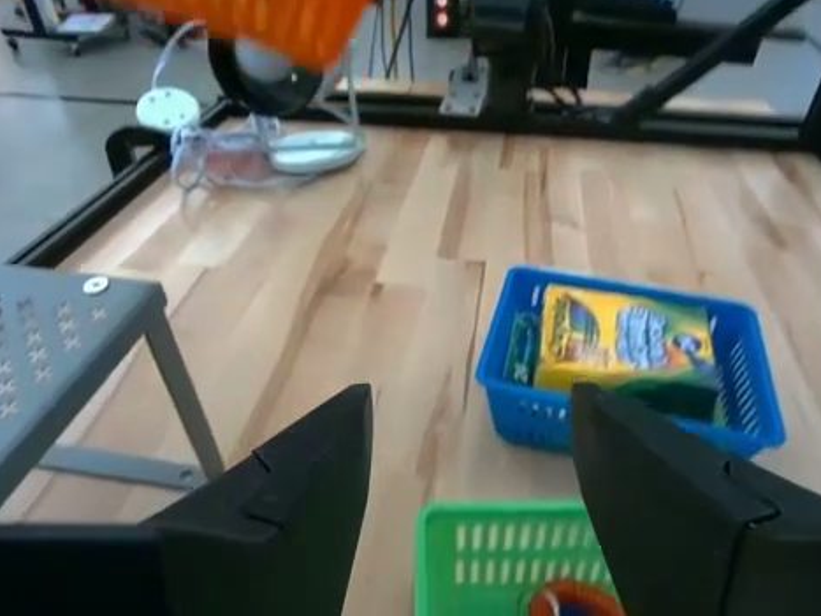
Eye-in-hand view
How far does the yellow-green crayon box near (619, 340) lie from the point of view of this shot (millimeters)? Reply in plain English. The depth of the yellow-green crayon box near (619, 340) is 333mm.
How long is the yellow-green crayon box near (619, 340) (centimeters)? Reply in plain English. At its longest, the yellow-green crayon box near (619, 340) measures roughly 9.5cm.
